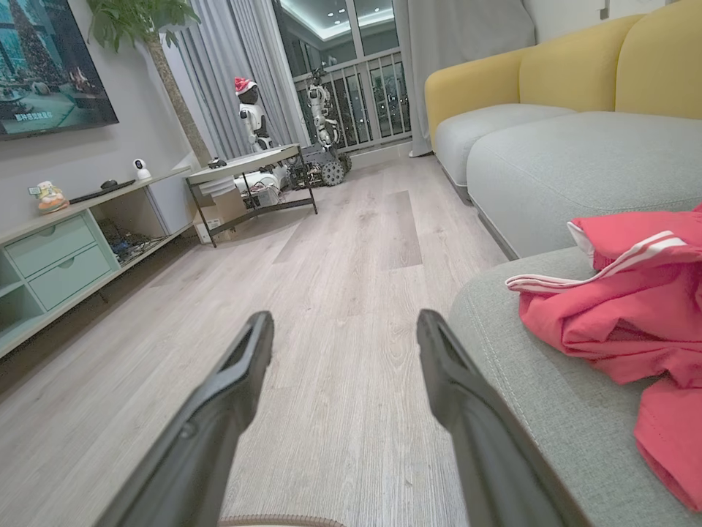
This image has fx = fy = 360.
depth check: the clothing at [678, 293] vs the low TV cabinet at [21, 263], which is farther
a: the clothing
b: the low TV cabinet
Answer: b
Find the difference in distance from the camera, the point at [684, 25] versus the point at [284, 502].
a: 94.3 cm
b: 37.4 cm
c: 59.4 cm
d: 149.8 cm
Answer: b
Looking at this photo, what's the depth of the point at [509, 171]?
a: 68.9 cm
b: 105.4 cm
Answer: b
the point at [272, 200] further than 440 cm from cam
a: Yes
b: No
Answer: b
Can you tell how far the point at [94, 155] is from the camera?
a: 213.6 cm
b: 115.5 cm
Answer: a
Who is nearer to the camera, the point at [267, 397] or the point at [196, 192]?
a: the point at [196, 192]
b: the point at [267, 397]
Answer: b
